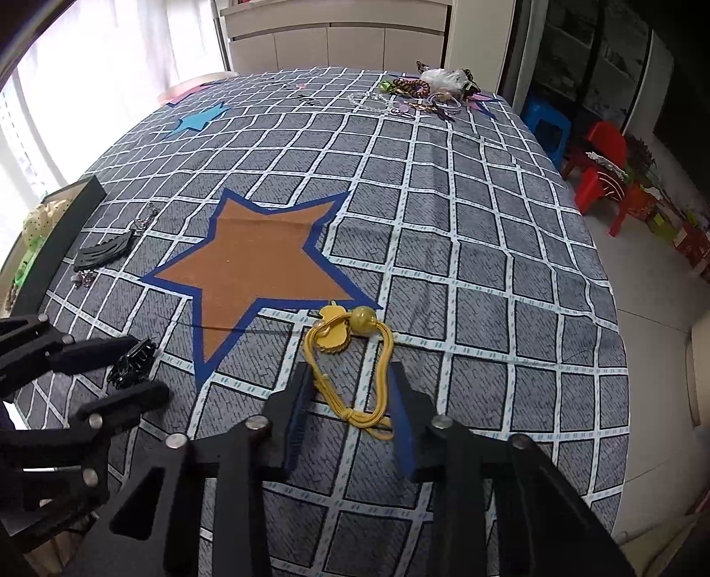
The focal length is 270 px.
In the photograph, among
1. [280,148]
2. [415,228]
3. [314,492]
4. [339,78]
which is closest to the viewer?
[314,492]

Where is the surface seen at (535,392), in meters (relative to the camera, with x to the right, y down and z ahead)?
(0.104, 0.049, 0.119)

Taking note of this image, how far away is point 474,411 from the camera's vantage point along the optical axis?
0.383 ft

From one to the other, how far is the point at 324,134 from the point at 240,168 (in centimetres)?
9.4

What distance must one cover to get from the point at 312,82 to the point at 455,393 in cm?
50.5

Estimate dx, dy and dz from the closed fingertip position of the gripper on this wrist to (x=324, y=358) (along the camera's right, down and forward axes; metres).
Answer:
(-0.013, -0.009, 0.003)

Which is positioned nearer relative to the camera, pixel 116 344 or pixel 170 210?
pixel 116 344

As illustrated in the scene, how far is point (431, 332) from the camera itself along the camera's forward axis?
0.448ft

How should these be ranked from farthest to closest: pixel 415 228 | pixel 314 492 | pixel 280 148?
1. pixel 280 148
2. pixel 415 228
3. pixel 314 492

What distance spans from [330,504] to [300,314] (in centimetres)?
9.7

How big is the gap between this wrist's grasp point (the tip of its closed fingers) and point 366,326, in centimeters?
2.7

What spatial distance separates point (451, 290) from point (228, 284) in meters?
0.132

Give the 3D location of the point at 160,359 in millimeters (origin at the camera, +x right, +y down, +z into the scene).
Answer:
(-109, 33, 130)

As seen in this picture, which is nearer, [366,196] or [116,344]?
[116,344]

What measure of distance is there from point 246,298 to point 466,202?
0.175 metres

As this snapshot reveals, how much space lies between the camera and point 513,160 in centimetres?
23.3

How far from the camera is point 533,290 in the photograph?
149 millimetres

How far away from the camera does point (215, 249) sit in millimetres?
168

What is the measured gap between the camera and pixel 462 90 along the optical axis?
0.993 feet

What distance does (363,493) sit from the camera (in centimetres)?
10.0

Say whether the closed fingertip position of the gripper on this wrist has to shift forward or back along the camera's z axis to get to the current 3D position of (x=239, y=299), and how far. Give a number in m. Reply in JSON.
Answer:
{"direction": "forward", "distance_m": 0.019}

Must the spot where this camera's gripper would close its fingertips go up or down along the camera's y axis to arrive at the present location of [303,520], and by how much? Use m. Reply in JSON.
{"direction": "down", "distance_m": 0.062}

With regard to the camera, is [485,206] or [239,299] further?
[485,206]

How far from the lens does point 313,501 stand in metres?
0.099

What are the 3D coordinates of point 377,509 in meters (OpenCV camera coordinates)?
(0.014, 0.093, 0.096)

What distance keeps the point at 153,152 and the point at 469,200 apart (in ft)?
1.293

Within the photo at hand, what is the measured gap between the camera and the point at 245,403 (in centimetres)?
12.0
